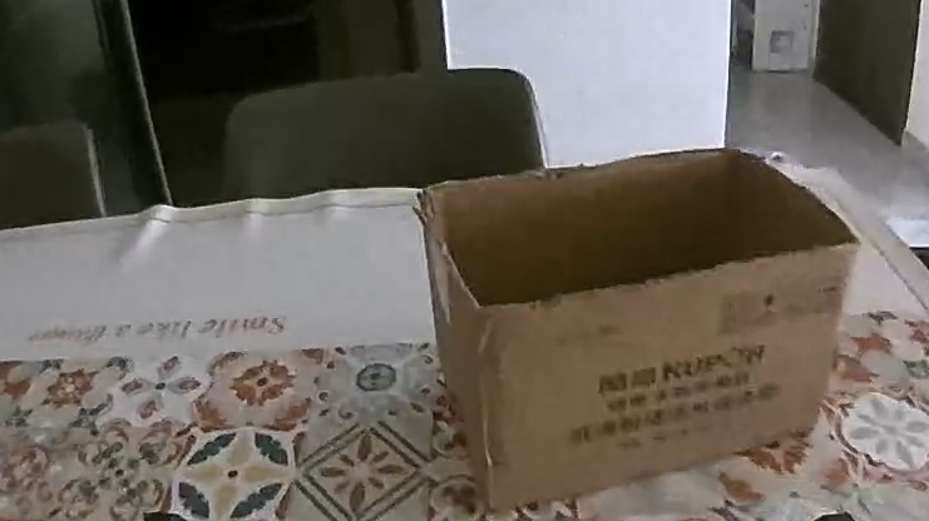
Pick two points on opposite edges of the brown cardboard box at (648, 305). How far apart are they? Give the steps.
True size ≈ 20.3 cm
Opposite edges: (629, 160), (670, 468)
Size in the image = √((670 - 629)² + (468 - 160)²) = 311 px
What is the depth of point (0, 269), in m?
0.767
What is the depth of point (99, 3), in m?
1.472
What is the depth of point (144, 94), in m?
1.644
